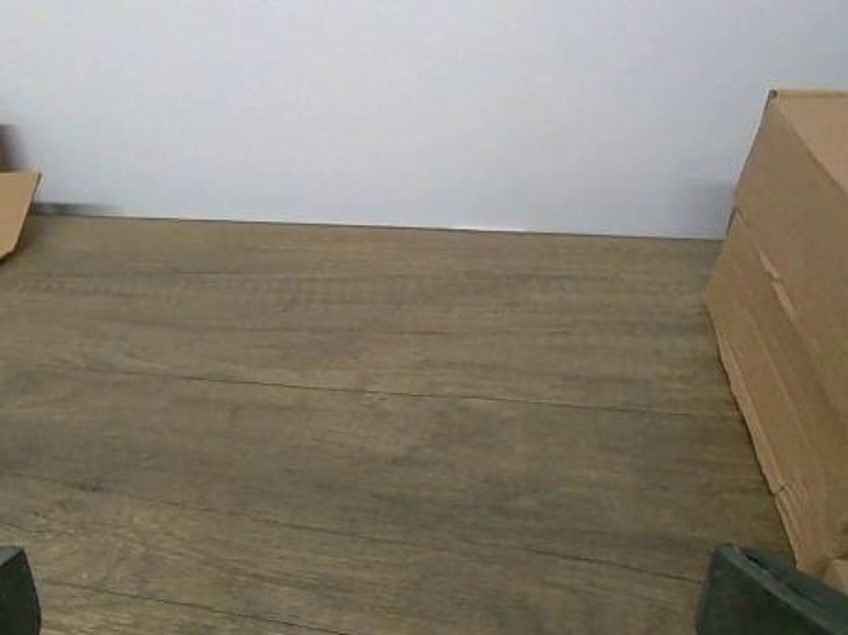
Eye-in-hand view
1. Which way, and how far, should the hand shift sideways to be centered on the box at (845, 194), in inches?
6.3 to the right
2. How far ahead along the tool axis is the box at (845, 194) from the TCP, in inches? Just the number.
6.5
